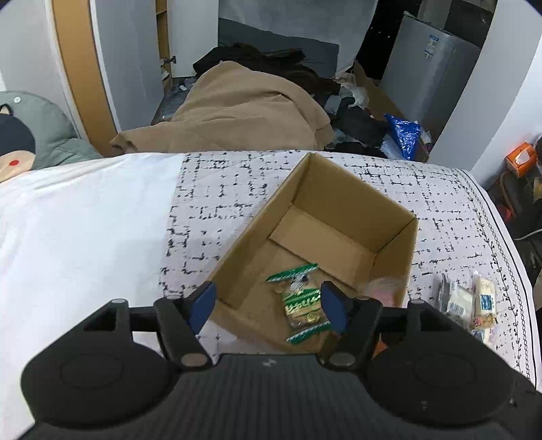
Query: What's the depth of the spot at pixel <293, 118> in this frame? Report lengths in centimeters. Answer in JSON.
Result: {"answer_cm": 64.0}
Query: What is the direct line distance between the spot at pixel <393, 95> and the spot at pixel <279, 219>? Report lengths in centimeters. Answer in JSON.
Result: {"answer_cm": 146.6}
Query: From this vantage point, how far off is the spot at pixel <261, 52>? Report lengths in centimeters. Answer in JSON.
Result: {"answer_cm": 128.7}
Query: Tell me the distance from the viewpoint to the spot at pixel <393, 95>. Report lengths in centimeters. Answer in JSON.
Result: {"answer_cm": 128.3}
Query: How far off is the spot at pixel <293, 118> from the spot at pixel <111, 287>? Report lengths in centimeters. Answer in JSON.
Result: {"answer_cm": 58.9}
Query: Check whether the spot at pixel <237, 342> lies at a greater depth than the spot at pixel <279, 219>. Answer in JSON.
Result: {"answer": false}
